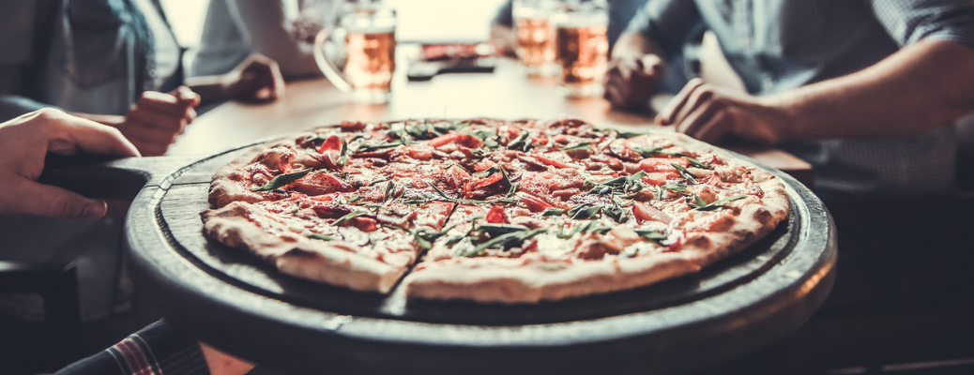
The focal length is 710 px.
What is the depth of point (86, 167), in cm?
49.5
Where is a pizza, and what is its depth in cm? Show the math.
Position in the image: (489, 206)
Edges: (211, 206), (786, 206)
Size in the image = 786 - 211 = 575 px
Actual size ≈ 35.0 cm
Depth = focal length * actual size / size in the image = 710 * 35.0 / 575 = 43.2 cm
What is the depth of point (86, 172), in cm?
49.1
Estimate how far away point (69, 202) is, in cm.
49.1
